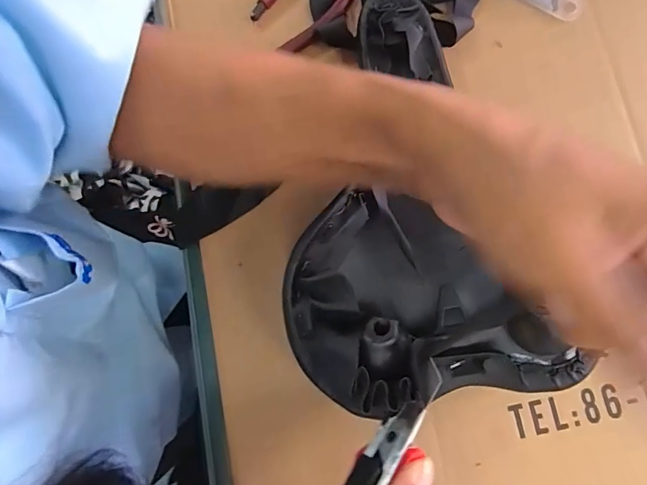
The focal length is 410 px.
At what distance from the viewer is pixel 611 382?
23.9cm

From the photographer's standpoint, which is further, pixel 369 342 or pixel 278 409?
pixel 278 409

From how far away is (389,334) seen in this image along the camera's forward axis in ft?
0.663

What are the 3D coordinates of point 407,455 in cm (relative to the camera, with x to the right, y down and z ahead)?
(3.9, 9.5, 19.2)

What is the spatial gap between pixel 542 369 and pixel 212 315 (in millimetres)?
201

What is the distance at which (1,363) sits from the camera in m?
0.193

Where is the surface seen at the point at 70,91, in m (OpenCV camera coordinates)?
(-0.104, -0.064, 0.180)

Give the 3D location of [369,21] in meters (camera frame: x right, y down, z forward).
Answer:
(0.030, -0.139, 0.245)

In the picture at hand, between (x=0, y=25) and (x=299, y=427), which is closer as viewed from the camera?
(x=0, y=25)

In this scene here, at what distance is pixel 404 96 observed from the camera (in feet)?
0.484

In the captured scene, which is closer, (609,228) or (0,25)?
(609,228)

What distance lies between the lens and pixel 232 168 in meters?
0.213

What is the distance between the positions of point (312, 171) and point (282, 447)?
169 mm

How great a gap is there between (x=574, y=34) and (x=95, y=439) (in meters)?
0.389

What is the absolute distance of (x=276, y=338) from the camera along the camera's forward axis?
28.0 cm

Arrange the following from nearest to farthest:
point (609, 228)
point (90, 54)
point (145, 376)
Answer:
point (609, 228) < point (90, 54) < point (145, 376)

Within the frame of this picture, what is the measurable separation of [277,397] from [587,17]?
0.334m

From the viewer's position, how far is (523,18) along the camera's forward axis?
0.263 metres

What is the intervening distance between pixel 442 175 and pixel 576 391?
0.189 metres

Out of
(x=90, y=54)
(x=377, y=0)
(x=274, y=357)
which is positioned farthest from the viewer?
(x=274, y=357)

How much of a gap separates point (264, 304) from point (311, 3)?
0.211 m

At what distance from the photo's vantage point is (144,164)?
0.237m

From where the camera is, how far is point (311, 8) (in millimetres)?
282
